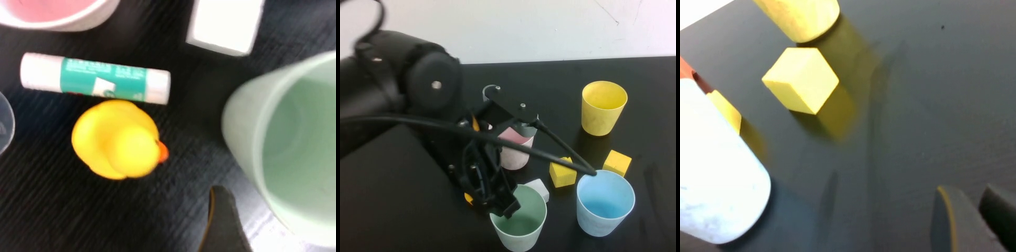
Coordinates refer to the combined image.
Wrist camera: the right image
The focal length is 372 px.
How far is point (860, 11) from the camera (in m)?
0.301
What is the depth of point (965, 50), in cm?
21.1
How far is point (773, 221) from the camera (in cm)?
20.4
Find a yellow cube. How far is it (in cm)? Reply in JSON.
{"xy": [800, 79], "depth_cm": 22.9}
